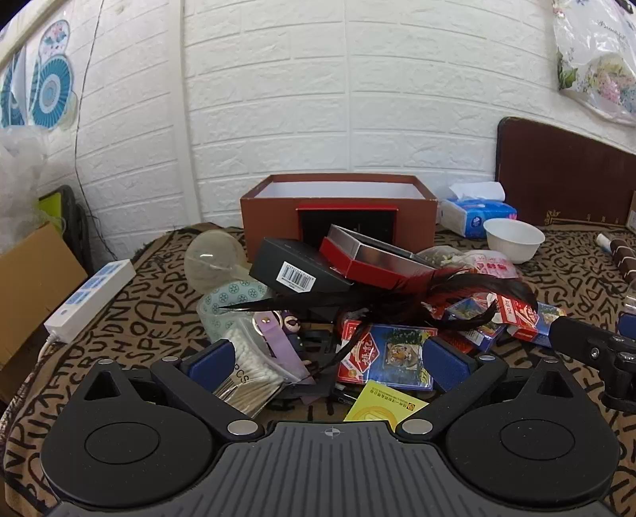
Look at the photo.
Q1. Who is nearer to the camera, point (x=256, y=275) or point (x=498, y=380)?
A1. point (x=498, y=380)

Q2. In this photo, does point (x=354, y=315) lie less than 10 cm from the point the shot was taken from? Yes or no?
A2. No.

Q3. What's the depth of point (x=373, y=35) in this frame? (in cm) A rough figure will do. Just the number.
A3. 42

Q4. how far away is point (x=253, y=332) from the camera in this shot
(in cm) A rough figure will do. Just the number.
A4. 26

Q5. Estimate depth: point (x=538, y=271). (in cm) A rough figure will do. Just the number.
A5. 40

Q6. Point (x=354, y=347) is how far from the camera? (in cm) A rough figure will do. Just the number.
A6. 26

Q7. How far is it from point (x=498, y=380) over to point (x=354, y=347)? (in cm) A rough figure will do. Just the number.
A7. 19

